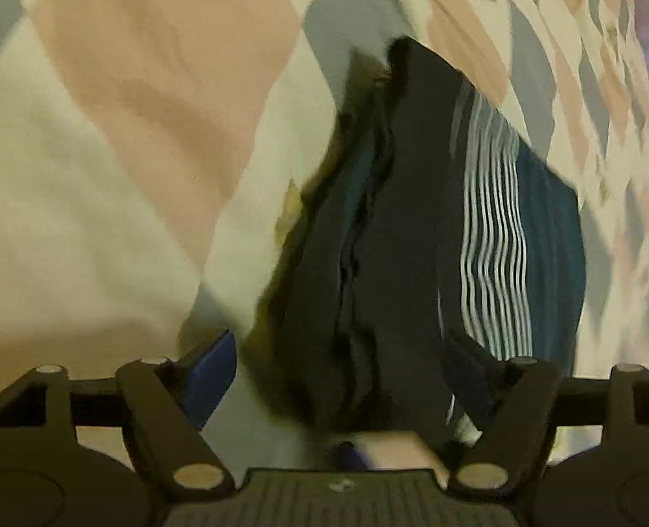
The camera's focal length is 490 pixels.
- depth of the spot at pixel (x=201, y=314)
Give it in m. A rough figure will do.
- Maybe 0.21 meters.
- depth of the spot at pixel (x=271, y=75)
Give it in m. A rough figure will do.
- Maybe 0.22 meters.
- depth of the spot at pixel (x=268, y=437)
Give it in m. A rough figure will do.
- Maybe 0.23 meters.
